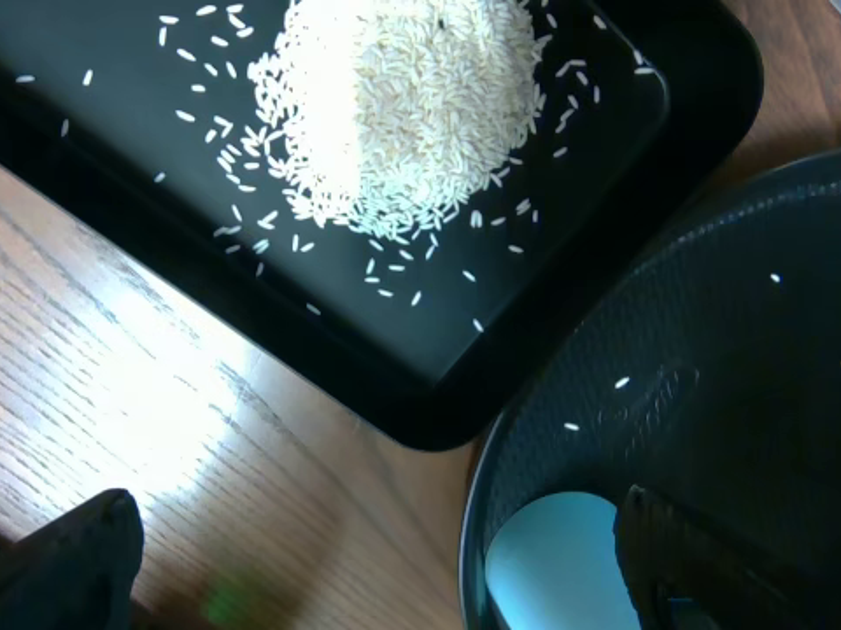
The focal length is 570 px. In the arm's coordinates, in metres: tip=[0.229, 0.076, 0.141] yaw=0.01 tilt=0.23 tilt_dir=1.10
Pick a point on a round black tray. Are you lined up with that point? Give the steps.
Round black tray: at (764, 331)
Spot straight below the gripper: (339, 307)
Gap right in the picture ≈ 0.195 m
Gap up in the picture ≈ -0.014 m
Picture right, in the arm's axes = (cos(yaw), sin(yaw)) = (cos(0.01), sin(0.01)) = (1.000, 0.010)
Picture up, in the arm's axes = (-sin(yaw), cos(yaw)) = (-0.010, 1.000)
Move = gap right × picture right + gap up × picture up = 0.195 × (1.000, 0.010) + (-0.014) × (-0.010, 1.000) = (0.195, -0.012) m
Target = tip + move = (0.229, 0.076) + (0.195, -0.012) = (0.424, 0.064) m
Distance to move = √(0.195² + (-0.012)²) = 0.195 m
Lined up (within 0.02 m)? 0.195 ≥ 0.02, so no
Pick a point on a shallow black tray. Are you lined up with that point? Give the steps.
Shallow black tray: at (430, 377)
Spot straight below the gripper: (339, 307)
Gap right in the picture ≈ 0.040 m
Gap up in the picture ≈ -0.032 m
Picture right, in the arm's axes = (cos(yaw), sin(yaw)) = (cos(0.01), sin(0.01)) = (1.000, 0.010)
Picture up, in the arm's axes = (-sin(yaw), cos(yaw)) = (-0.010, 1.000)
Move = gap right × picture right + gap up × picture up = 0.040 × (1.000, 0.010) + (-0.032) × (-0.010, 1.000) = (0.040, -0.032) m
Target = tip + move = (0.229, 0.076) + (0.040, -0.032) = (0.269, 0.044) m
Distance to move = √(0.040² + (-0.032)²) = 0.051 m
Lined up (within 0.02 m)? 0.051 ≥ 0.02, so no
